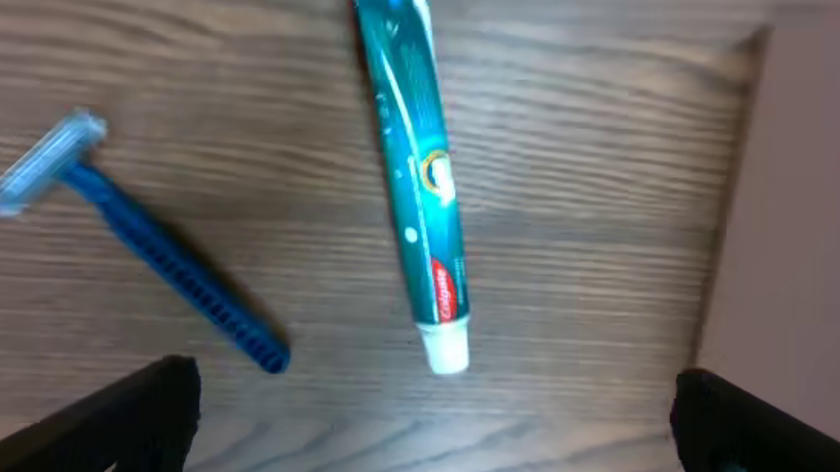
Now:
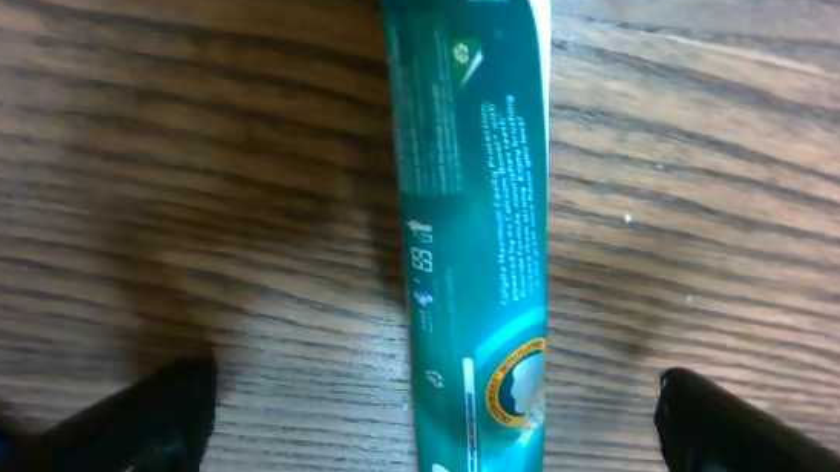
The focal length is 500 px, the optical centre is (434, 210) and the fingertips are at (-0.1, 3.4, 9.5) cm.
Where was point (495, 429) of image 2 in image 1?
[428, 192]
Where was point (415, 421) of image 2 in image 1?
[394, 209]
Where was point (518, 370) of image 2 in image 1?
[434, 163]
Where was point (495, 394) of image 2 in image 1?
[425, 174]
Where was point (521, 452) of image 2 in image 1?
[445, 210]
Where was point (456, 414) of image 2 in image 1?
[409, 191]
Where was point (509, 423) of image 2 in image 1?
[434, 191]
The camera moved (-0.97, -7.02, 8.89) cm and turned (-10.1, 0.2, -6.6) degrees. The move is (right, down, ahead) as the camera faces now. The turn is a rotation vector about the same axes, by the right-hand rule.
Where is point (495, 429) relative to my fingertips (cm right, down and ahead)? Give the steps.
Same point in image 1: (428, 192)
Lens distortion: small
Without the rotation = (428, 192) rotated by (10.1, -0.2, 6.6) degrees = (433, 102)
Parallax in y = 102 - 429 = -327 px
Pixels from centre = 102 - 210 = -108 px
Depth = (focal length * move down - pixels from centre * move ahead) / parallax = (500 * (-7.02) - (-108) * 8.89) / (-327) = (-3510 - (-960.12)) / (-327) = -2549.88 / (-327) = 7.8 cm
Right of the camera = (x - centre x) * depth / focal length = (495 - 434) * 7.8 / 500 = 1.0 cm
Down from the camera = (y - centre y) * depth / focal length = (429 - 210) * 7.8 / 500 = 3.4 cm
Offset = (right, down, depth) - fingertips = (1.0, 3.4, 7.8) - (-0.1, 3.4, 9.5) = (1.1, 0.0, -1.7) cm
Between the fingers? yes
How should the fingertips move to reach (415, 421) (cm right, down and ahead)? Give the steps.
Same point in image 1: (394, 209)
Lens distortion: small
Without the rotation = (394, 209) rotated by (10.1, -0.2, 6.6) degrees = (397, 115)
Parallax in y = 115 - 421 = -306 px
Pixels from centre = 115 - 210 = -95 px
Depth = (focal length * move down - pixels from centre * move ahead) / parallax = (500 * (-7.02) - (-95) * 8.89) / (-306) = (-3510 - (-844.55)) / (-306) = -2665.45 / (-306) = 8.7 cm
Right of the camera = (x - centre x) * depth / focal length = (415 - 434) * 8.7 / 500 = -0.3 cm
Down from the camera = (y - centre y) * depth / focal length = (421 - 210) * 8.7 / 500 = 3.7 cm
Offset = (right, down, depth) - fingertips = (-0.3, 3.7, 8.7) - (-0.1, 3.4, 9.5) = (-0.2, 0.3, -0.8) cm
Between the fingers? yes
